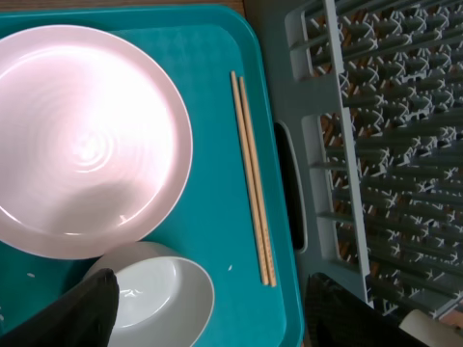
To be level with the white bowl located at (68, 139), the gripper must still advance 7 in.
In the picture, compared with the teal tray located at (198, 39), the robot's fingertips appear lower.
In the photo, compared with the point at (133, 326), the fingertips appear higher.
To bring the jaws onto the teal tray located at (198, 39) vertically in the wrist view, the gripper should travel 2 in up.
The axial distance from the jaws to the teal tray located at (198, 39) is 11 in.
